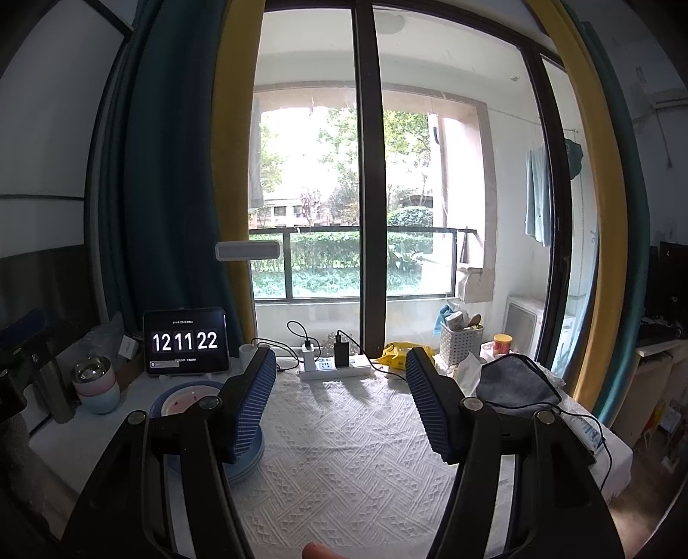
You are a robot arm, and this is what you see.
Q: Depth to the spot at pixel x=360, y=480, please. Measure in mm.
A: I'd estimate 330 millimetres.
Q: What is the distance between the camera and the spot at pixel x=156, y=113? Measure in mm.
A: Looks like 522 millimetres.
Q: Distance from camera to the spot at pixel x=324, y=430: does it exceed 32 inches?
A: Nope.
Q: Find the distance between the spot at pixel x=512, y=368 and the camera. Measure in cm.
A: Looks like 50.5 centimetres.
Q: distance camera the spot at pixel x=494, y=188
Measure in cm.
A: Close to 201.3 centimetres.
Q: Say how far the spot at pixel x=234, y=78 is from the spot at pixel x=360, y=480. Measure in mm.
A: ~931 millimetres
